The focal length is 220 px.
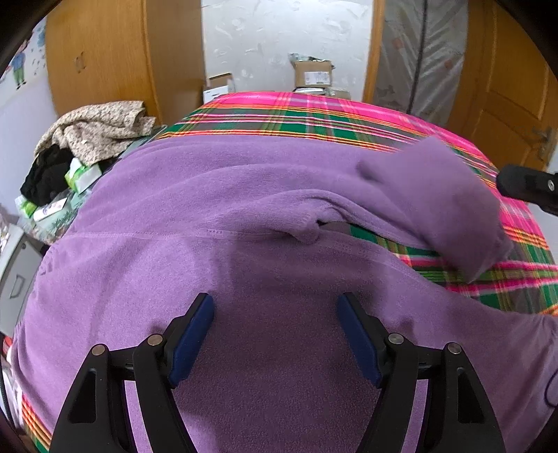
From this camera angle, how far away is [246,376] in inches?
3.65

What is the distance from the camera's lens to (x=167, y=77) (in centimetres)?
65.9

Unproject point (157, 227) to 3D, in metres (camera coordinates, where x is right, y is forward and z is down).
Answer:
(-0.088, 0.140, -0.008)

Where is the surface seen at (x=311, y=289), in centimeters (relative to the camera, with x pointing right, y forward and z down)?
(1.9, 11.9, 2.9)

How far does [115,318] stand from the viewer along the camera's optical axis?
0.102 m

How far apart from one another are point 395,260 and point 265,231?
88 mm

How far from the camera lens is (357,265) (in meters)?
0.125

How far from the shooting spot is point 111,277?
0.381 feet

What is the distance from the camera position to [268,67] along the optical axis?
0.952 metres

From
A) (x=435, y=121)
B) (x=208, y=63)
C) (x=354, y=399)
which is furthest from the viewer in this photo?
(x=435, y=121)

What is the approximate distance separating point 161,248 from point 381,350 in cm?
13.9

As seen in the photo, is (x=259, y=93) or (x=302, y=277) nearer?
(x=302, y=277)

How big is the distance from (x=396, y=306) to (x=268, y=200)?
0.107 metres

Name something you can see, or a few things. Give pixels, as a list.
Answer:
- wooden door (506, 87)
- wooden wardrobe (98, 52)

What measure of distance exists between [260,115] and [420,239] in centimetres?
31.1

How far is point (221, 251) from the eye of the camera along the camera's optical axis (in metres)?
0.130

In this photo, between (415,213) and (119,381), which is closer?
(119,381)

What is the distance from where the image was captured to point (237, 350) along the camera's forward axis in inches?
3.98
